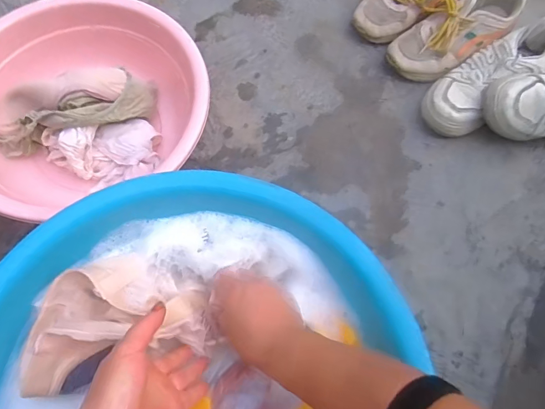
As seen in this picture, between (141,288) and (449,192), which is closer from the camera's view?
(141,288)

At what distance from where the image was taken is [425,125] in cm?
70.9

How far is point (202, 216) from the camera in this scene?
491 millimetres

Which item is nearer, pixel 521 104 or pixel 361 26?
pixel 521 104

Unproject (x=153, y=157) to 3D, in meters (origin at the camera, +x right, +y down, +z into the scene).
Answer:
(-0.181, -0.071, 0.616)

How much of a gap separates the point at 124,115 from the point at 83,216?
0.688 feet

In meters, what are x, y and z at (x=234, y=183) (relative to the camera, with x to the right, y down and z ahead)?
(-0.044, -0.025, 0.481)

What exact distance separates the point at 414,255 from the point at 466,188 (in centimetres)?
14.9

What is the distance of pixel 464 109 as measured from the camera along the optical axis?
0.661m

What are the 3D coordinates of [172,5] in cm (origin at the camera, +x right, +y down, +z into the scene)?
(-18.5, -36.9, 74.9)

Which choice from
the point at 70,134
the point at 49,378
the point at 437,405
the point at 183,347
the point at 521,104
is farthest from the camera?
the point at 521,104

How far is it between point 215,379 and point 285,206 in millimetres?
204

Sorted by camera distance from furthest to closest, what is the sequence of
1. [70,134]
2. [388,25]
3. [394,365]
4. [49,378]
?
[388,25] → [70,134] → [49,378] → [394,365]

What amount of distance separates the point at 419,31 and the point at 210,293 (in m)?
0.565

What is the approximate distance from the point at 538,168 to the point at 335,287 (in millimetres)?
433

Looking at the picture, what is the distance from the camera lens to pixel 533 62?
2.288 ft

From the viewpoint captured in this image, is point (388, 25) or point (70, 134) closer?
point (70, 134)

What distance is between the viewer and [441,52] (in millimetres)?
706

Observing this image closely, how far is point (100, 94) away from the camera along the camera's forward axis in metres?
0.562

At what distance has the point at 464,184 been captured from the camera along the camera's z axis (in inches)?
26.96

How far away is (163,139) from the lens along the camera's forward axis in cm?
65.1

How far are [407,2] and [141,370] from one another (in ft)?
2.312

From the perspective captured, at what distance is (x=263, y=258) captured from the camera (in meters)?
0.490
